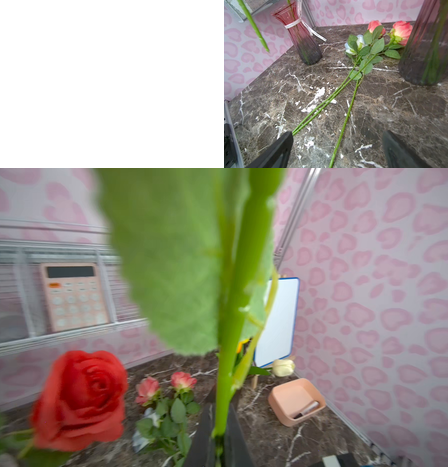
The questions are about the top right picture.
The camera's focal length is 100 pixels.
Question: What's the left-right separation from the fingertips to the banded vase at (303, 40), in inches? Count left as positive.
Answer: 5.3

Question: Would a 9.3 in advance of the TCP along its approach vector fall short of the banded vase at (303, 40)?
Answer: yep

